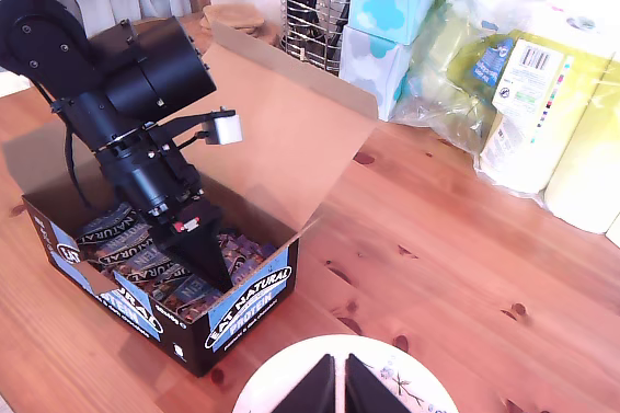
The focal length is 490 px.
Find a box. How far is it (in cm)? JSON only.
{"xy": [374, 62], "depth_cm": 75.1}
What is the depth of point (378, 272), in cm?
57.6
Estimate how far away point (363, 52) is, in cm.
75.0
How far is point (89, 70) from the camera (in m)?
0.342
